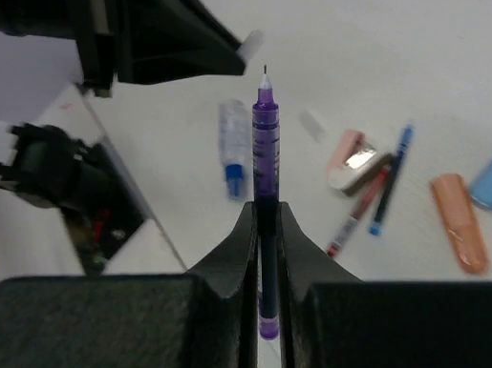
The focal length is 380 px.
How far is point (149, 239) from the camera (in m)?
0.466
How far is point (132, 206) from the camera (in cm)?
49.6
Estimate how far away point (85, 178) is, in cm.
48.1
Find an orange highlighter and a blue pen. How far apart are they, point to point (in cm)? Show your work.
Orange highlighter: at (449, 189), depth ≈ 32.4 cm
Blue pen: at (406, 135), depth ≈ 37.4 cm
Gap across the image ≈ 5.3 cm
Depth gap = 37.4 − 32.4 = 5.0 cm
Total distance = √(gap across the image² + depth gap²) = √(5.3² + 5.0²) = 7.3 cm
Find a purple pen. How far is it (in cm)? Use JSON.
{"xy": [264, 110], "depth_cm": 12.3}
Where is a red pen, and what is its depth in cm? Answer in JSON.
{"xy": [349, 226], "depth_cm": 36.3}
